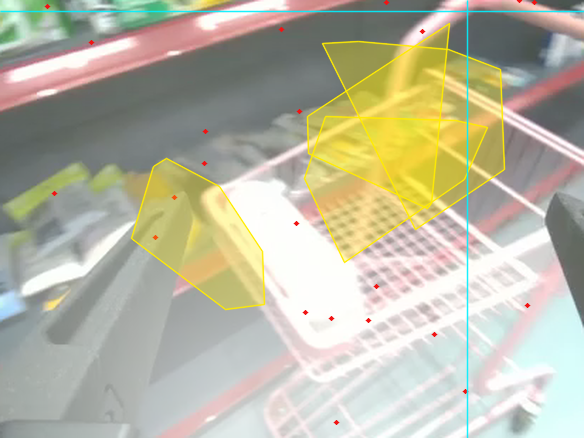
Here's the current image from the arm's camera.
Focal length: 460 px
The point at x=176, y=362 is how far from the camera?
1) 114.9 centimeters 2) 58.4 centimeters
1)
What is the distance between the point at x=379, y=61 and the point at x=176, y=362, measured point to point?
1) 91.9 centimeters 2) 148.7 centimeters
1)
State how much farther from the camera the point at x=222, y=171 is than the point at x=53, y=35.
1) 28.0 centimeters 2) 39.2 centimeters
2)
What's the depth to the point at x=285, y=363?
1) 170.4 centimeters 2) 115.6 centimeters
2)
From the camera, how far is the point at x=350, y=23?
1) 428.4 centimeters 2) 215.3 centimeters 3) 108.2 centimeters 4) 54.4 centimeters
3)
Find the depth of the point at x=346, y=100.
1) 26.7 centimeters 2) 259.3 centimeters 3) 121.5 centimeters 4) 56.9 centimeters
3)
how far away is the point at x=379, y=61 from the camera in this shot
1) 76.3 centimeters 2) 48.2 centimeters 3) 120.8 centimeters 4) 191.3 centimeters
3)
